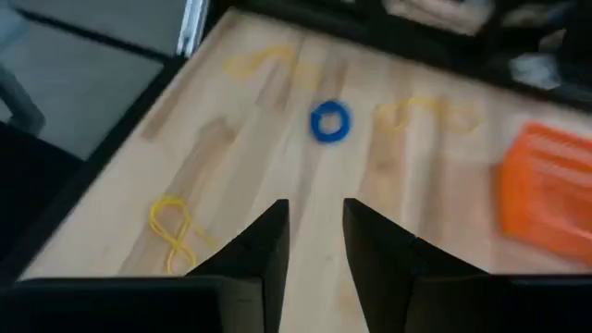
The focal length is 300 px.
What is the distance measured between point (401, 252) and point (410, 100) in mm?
338

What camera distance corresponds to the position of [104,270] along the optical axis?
0.762 feet

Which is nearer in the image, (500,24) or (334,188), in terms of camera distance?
(334,188)

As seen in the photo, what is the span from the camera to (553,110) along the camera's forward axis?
38.7cm

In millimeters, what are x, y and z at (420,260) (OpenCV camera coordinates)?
(27, 20, 64)

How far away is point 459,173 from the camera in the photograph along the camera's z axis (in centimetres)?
31.9

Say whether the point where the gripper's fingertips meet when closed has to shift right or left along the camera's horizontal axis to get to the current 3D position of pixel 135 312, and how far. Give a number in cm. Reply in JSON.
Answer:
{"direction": "left", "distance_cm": 3.0}

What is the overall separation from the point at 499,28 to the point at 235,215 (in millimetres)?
370

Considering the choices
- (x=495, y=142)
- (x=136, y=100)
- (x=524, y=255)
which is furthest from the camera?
(x=495, y=142)

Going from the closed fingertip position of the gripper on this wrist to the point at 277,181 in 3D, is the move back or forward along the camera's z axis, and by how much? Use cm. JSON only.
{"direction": "forward", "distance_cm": 18.1}

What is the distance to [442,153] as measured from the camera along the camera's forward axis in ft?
1.087

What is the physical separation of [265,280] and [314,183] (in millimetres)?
234

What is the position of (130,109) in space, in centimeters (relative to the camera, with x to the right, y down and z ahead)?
(-17.0, -5.9, 31.3)

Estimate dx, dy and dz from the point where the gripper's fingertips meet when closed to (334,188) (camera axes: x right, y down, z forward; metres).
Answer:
(0.028, 0.003, 0.184)

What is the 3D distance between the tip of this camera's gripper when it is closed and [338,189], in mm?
187

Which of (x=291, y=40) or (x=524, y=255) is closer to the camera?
(x=524, y=255)

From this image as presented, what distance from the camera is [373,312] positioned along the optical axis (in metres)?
0.080

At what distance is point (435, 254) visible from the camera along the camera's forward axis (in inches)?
2.62

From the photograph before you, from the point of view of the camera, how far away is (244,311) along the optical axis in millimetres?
46

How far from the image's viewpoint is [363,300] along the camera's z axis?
87 mm

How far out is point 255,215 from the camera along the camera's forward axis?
10.63 inches

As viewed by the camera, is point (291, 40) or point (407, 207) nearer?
point (407, 207)

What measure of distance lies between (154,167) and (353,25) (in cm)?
31.3

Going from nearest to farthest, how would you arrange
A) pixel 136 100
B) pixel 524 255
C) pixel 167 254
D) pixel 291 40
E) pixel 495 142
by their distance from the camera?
pixel 167 254
pixel 524 255
pixel 136 100
pixel 495 142
pixel 291 40

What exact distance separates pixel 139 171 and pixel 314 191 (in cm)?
16.4

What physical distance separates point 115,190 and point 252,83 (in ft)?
0.601

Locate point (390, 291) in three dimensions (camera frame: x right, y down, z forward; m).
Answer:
(0.022, 0.029, 0.069)
